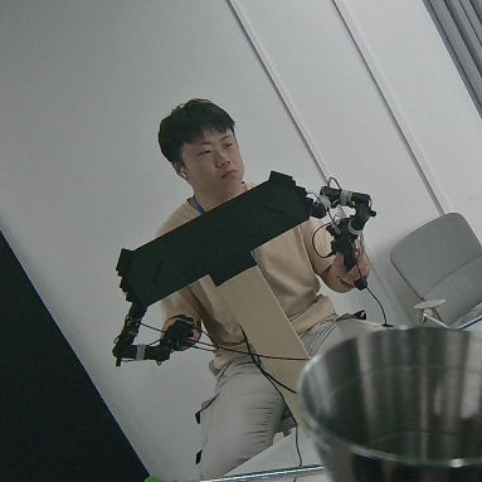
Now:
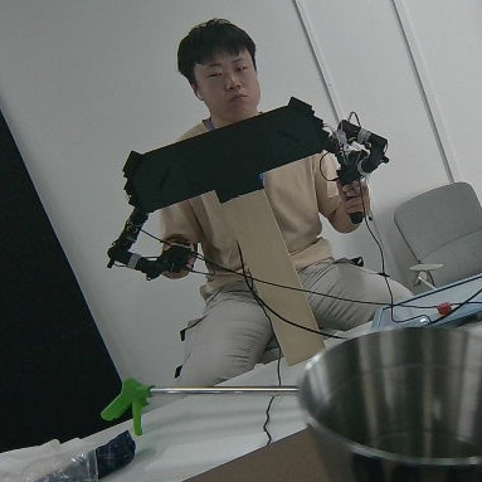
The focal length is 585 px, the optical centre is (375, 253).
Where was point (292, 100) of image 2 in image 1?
[272, 173]
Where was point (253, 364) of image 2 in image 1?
[272, 437]
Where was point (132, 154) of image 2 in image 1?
[123, 252]
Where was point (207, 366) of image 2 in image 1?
[226, 448]
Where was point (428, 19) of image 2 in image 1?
[394, 61]
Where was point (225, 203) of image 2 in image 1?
[221, 285]
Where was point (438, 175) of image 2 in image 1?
[428, 209]
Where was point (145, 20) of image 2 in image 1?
[120, 106]
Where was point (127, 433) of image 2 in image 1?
out of view
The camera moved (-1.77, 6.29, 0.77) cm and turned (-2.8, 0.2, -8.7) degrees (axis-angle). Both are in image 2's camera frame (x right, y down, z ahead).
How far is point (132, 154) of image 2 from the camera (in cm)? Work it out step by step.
Same point in image 1: (123, 252)
Lens distortion: small
Corrected for the turn = (123, 252) rotated by (2.8, -0.2, 8.7) degrees = (125, 185)
Disparity in y = 185 - 154 = 31 px
Pixels from centre = 185 - 253 = -68 px
Depth = (focal length * move down - pixels from centre * move ahead) / disparity = (585 * 6.29 - (-68) * 0.77) / 31 = (3679.65 - (-52.36)) / 31 = 3732.01 / 31 = 120.4 cm
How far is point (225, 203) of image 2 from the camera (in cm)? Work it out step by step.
Same point in image 1: (221, 285)
Lens distortion: small
Corrected for the turn = (221, 285) rotated by (2.8, -0.2, 8.7) degrees = (218, 233)
Disparity in y = 233 - 203 = 30 px
Pixels from centre = 233 - 253 = -20 px
Depth = (focal length * move down - pixels from centre * move ahead) / disparity = (585 * 6.29 - (-20) * 0.77) / 30 = (3679.65 - (-15.4)) / 30 = 3695.05 / 30 = 123.2 cm
